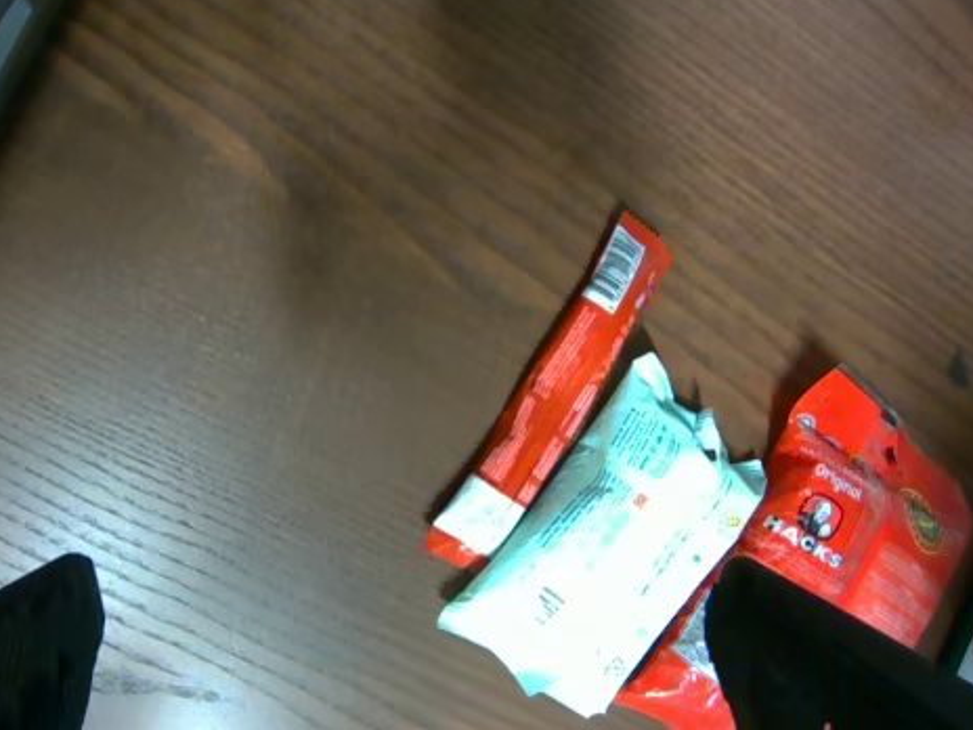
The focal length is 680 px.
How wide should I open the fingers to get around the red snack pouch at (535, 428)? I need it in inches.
About 1.1 in.

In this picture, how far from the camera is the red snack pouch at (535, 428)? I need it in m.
About 0.268 m.

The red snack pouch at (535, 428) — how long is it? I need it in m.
About 0.154 m.

